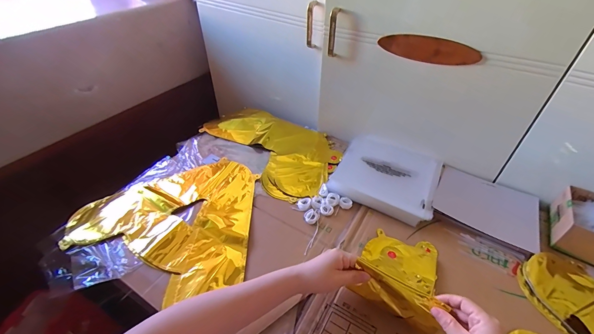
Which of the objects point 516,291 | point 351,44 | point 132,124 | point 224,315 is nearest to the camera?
point 224,315

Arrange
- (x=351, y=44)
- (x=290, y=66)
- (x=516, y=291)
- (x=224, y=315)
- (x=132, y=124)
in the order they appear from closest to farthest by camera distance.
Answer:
(x=224, y=315) → (x=516, y=291) → (x=351, y=44) → (x=132, y=124) → (x=290, y=66)

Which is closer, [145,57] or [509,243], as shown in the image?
[509,243]

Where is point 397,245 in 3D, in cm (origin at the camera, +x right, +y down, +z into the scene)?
(19.1, 14.9, 55.0)

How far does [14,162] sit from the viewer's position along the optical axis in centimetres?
81.7

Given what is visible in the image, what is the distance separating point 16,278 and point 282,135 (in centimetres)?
98.7

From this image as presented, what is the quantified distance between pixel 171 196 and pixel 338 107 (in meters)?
0.473

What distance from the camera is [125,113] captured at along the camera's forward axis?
3.270 ft

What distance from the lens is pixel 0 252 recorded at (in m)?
0.865

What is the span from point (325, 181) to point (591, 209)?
20.03 inches

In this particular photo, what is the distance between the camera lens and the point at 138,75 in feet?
3.482

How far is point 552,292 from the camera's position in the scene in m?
0.484

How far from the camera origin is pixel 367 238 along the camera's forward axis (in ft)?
1.858

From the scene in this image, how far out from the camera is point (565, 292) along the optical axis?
48.7 centimetres

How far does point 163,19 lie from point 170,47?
5.03 inches

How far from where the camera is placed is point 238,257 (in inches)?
20.85

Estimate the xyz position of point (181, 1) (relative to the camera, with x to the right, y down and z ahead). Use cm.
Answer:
(-41.4, -59.5, 103.6)

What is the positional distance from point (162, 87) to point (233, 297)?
3.541 feet

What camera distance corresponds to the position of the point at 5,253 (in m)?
0.879

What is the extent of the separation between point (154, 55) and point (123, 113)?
0.830 feet

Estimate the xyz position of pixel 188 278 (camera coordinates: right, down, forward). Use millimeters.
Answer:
(-188, 194, 500)

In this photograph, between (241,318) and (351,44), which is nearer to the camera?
(241,318)

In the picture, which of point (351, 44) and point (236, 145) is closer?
point (351, 44)
